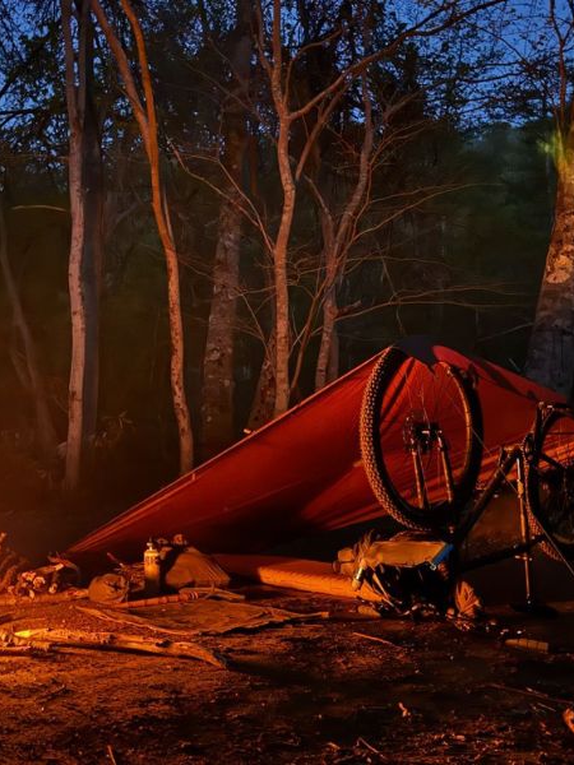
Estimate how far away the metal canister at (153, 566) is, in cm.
568.4
